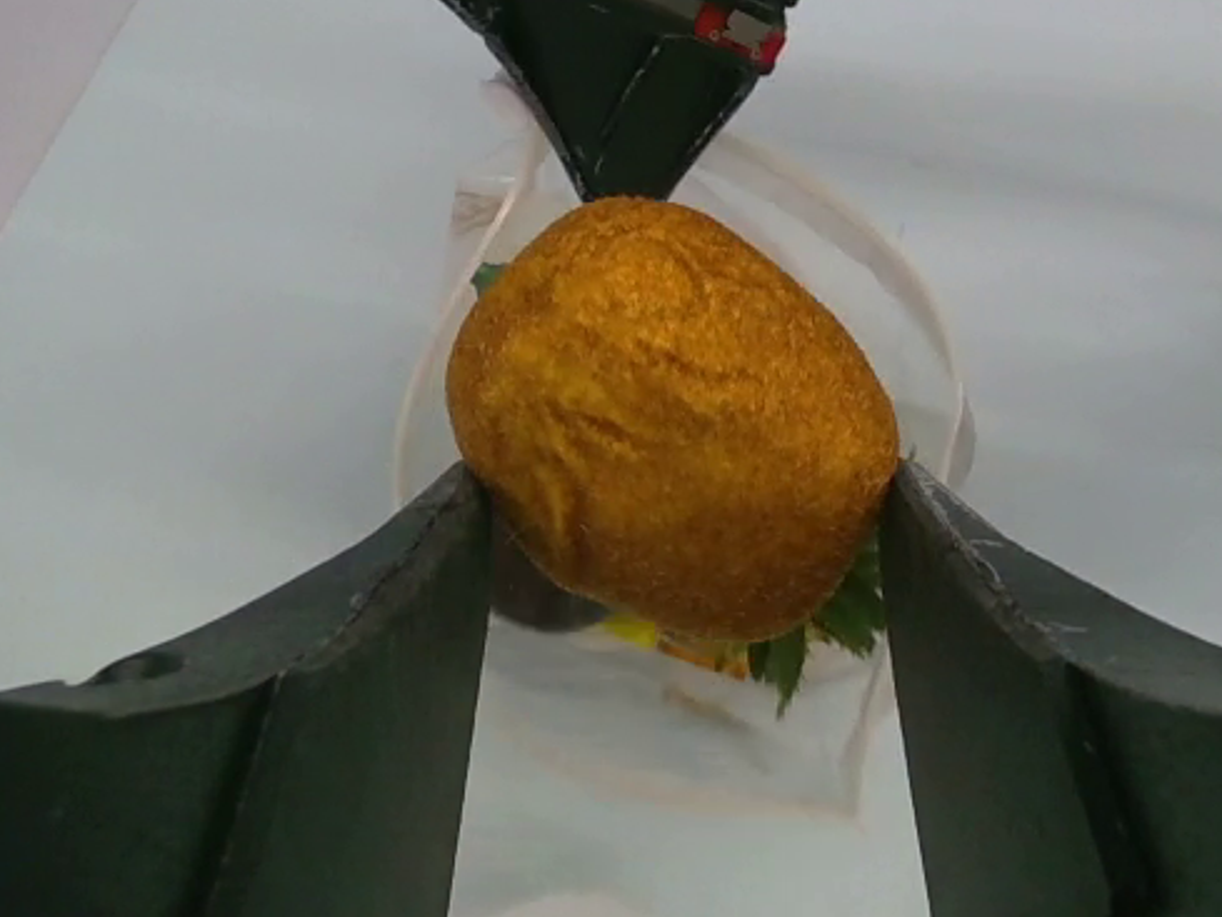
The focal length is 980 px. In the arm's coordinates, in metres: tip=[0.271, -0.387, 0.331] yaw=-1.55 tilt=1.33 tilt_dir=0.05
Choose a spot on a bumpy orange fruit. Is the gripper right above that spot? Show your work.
Bumpy orange fruit: pixel (673, 401)
Going straight down, the gripper lands at: (689, 473)
Error right in the picture: about 0.002 m
Error up in the picture: about 0.001 m
Picture right, in the arm's axes = (cos(yaw), sin(yaw)) = (cos(-1.55), sin(-1.55)) = (0.021, -1.000)
Picture up, in the arm's axes = (-sin(yaw), cos(yaw)) = (1.000, 0.021)
Move = error right * picture right + error up * picture up = 0.002 * (0.021, -1.000) + 0.001 * (1.000, 0.021) = (0.001, -0.002) m
New position = tip + move = (0.271, -0.387) + (0.001, -0.002) = (0.272, -0.389) m
Distance to move = sqrt(0.001^2 + (-0.002)^2) = 0.002 m
Lined up (within 0.02 m)? 0.002 < 0.02, so yes
